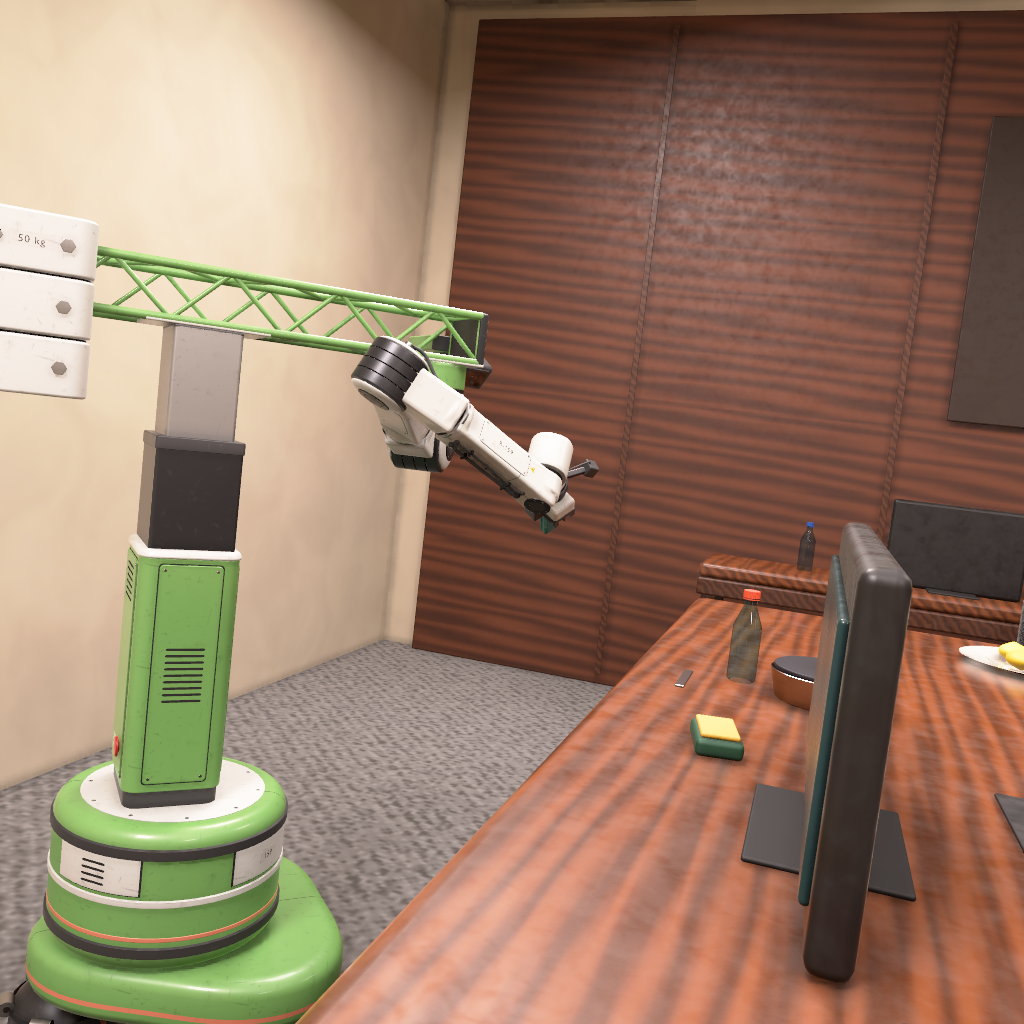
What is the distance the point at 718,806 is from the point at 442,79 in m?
4.619

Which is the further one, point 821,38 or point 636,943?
point 821,38

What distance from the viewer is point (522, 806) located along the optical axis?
114.9 centimetres

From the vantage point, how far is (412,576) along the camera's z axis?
16.985 ft

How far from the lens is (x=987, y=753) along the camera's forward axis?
5.256 feet

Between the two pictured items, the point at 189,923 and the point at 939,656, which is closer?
the point at 189,923

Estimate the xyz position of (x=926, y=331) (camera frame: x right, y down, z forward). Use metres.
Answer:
(1.823, -0.794, 4.286)

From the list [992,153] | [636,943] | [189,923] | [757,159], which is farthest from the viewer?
[757,159]

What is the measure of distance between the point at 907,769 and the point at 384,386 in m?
0.972

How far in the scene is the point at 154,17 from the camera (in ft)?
9.777

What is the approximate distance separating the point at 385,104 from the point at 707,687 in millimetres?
3555

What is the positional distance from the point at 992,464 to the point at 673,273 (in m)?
1.656

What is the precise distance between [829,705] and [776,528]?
149.46 inches

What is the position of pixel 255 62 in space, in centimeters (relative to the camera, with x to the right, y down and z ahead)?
(-91.9, -161.1, 349.2)

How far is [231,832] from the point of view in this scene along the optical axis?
5.288 ft

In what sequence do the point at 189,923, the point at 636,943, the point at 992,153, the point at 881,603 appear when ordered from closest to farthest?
1. the point at 881,603
2. the point at 636,943
3. the point at 189,923
4. the point at 992,153

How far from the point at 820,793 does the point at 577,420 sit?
3994 mm

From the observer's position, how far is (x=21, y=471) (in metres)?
2.724

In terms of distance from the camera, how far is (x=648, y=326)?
15.275 feet

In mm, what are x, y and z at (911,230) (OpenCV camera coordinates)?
(1757, -1238, 4286)

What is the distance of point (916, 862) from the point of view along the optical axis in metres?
1.117

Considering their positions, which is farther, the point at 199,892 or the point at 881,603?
the point at 199,892

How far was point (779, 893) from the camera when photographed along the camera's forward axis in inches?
39.23
